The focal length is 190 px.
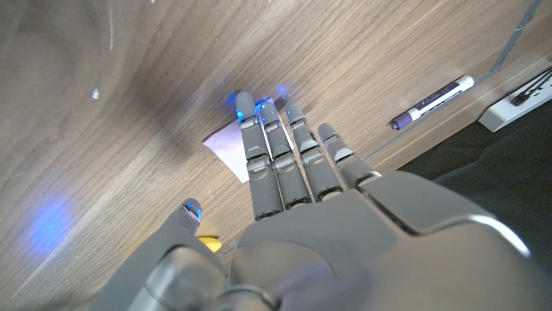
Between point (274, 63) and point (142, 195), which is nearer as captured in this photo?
point (274, 63)

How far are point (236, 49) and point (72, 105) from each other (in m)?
0.107

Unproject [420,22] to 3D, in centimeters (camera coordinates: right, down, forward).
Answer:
(13.7, -11.8, 17.7)

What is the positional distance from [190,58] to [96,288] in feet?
1.574

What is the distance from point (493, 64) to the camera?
30.1cm

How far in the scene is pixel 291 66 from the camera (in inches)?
6.25

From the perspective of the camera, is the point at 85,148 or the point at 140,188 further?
the point at 140,188

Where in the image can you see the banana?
(208, 244)

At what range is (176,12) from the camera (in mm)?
104

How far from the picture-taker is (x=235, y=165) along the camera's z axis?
228 mm

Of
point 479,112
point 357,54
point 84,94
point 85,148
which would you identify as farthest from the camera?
point 479,112

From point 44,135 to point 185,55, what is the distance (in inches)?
4.09

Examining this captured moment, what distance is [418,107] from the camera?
0.959 feet

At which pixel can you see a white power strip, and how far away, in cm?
(500, 115), 42.9 cm

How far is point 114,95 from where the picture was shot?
0.405 ft

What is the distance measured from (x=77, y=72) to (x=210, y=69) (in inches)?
2.85

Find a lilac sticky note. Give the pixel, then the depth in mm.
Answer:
[227, 144], 197 mm

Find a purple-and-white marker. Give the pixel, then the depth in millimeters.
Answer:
[432, 101], 286 millimeters

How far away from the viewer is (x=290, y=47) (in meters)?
0.146

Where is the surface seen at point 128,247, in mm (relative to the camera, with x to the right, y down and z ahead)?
(-219, 122, 294)

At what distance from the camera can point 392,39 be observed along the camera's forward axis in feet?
0.590
